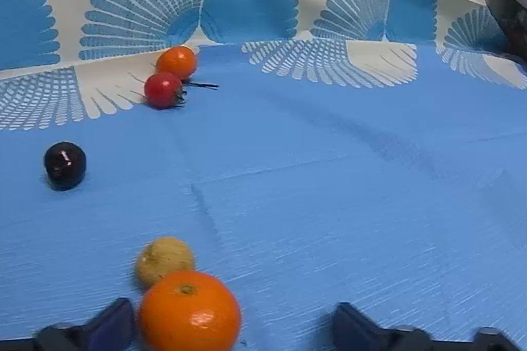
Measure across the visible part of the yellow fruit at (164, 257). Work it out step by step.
Physical span ~ 2.7 cm
Edge pixels: (134, 270), (189, 248)
Apparent span = sqrt((189 - 134)**2 + (270 - 248)**2) = 59 px
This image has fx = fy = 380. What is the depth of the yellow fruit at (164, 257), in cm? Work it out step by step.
Depth = focal length * physical span / apparent span = 380 * 2.7 / 59 = 17.4 cm
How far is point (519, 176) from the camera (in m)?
0.25
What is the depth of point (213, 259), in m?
0.18
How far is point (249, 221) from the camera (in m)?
0.20
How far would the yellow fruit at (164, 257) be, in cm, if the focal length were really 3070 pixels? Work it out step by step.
Depth = focal length * physical span / apparent span = 3070 * 2.7 / 59 = 140.5 cm
